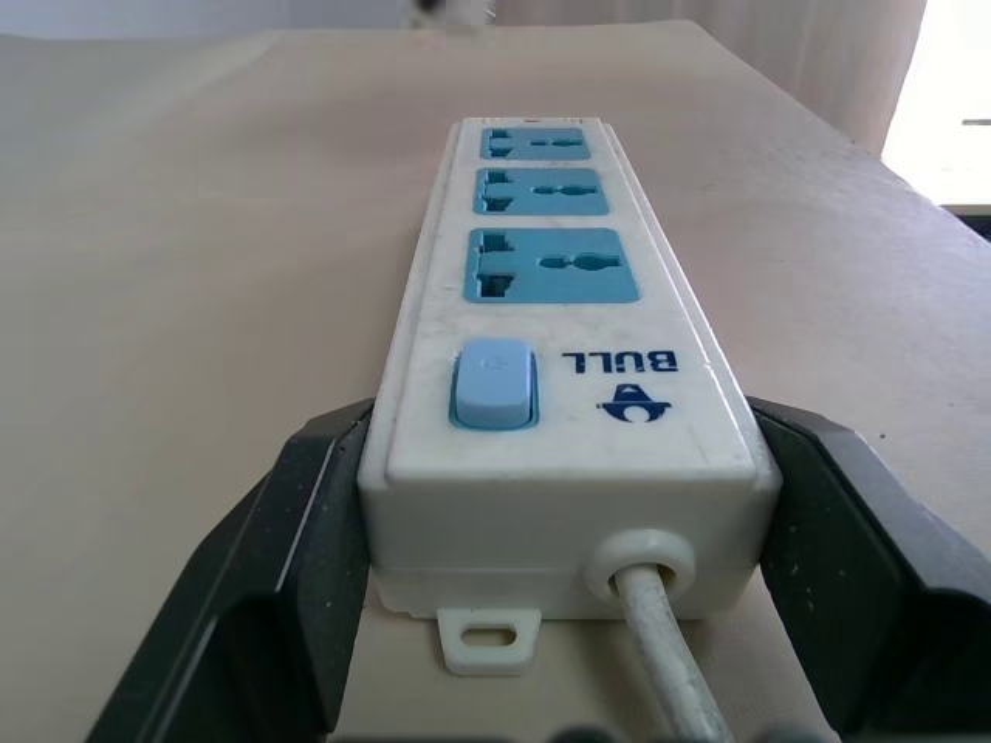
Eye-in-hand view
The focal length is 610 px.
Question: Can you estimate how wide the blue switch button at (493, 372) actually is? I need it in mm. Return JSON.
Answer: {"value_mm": 12}

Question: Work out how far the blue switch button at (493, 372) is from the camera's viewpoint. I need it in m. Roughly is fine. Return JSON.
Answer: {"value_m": 0.09}

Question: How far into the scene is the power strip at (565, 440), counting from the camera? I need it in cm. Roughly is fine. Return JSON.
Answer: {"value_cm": 9}

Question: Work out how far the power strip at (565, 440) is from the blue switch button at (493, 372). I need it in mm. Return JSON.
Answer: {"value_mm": 16}

